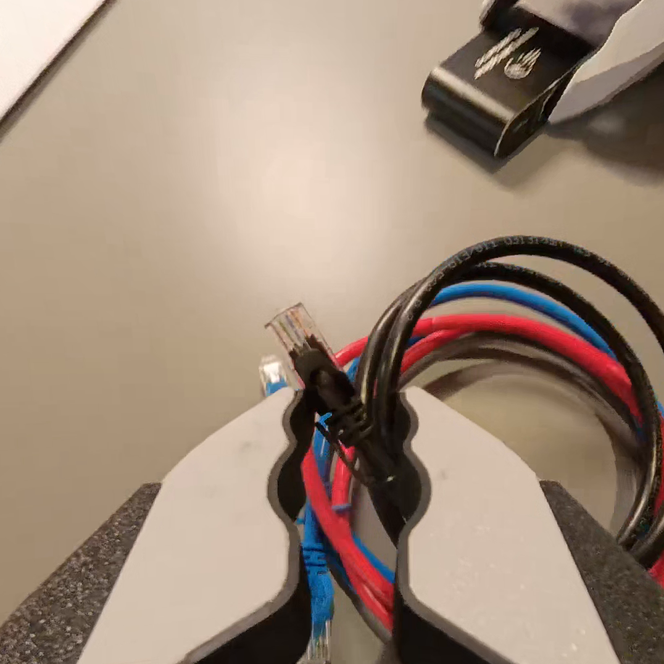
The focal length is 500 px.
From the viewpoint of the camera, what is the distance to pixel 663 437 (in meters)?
0.174

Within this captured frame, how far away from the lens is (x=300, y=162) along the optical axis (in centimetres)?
28.2

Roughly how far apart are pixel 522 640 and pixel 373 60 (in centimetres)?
31.5

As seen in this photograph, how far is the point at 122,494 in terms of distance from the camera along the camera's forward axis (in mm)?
199

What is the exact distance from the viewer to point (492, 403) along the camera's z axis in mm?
204

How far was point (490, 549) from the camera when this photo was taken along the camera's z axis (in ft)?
0.238

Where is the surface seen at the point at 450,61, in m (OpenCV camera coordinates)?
(0.058, -0.124, 0.272)

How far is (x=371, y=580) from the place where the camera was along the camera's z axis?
0.510ft

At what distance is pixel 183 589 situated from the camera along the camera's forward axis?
2.64 inches

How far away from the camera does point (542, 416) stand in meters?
0.199

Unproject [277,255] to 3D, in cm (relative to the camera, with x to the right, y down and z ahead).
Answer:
(-2.6, -3.2, 25.3)

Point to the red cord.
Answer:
(559, 337)

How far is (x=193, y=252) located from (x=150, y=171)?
2.32 inches

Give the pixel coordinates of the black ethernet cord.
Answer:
(344, 404)
